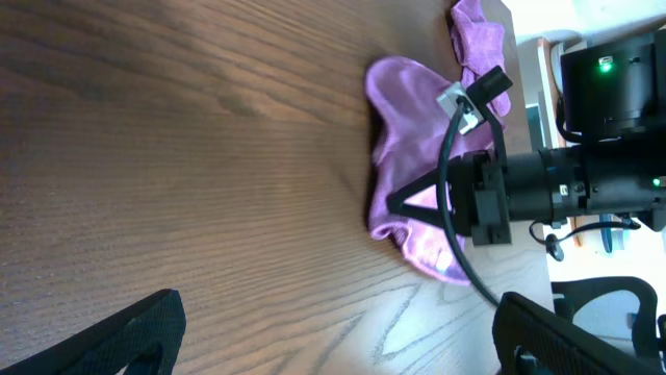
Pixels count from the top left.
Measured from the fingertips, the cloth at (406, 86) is 0.343 m away.
